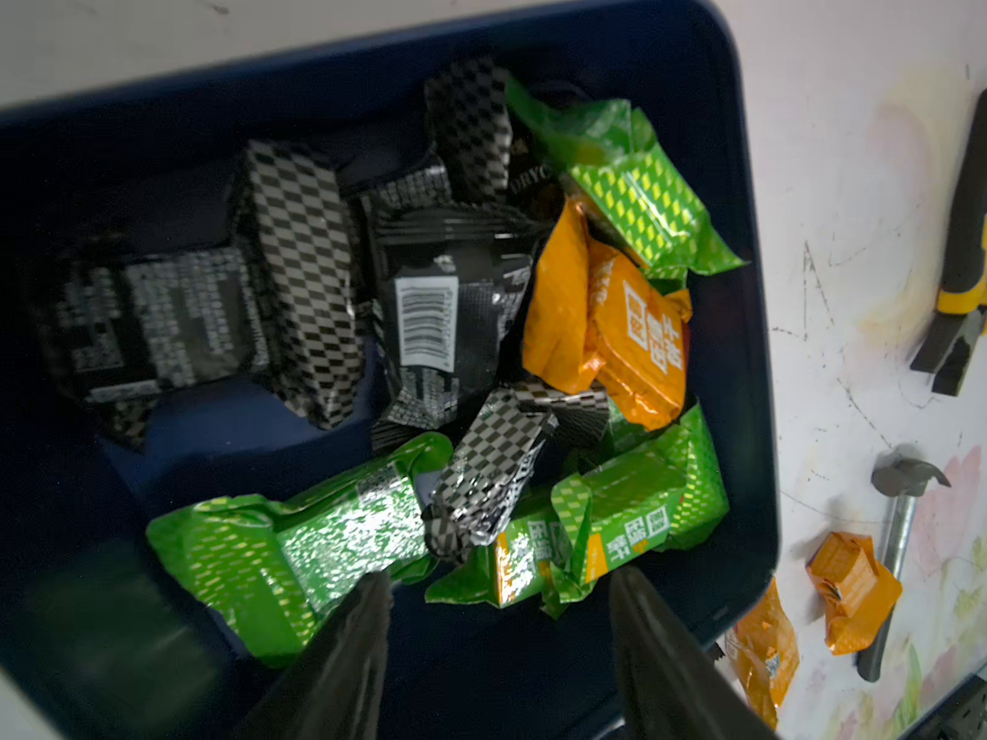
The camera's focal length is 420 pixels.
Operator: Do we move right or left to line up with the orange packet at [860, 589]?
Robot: right
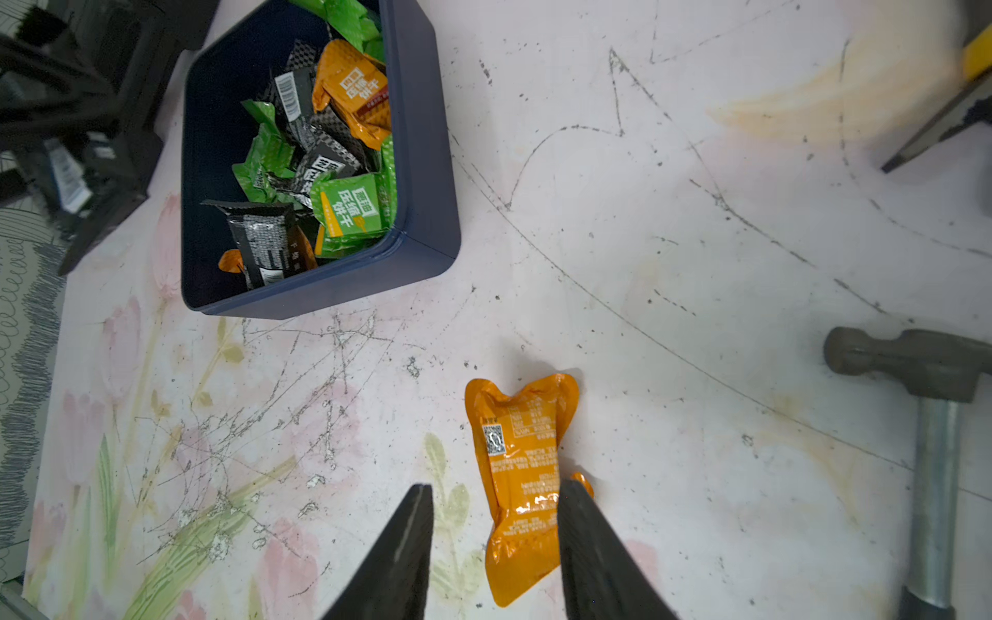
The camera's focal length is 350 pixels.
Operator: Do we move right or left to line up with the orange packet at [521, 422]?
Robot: right
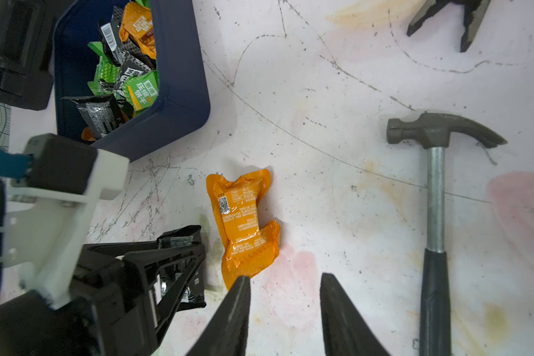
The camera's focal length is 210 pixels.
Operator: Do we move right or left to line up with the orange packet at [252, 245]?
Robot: left
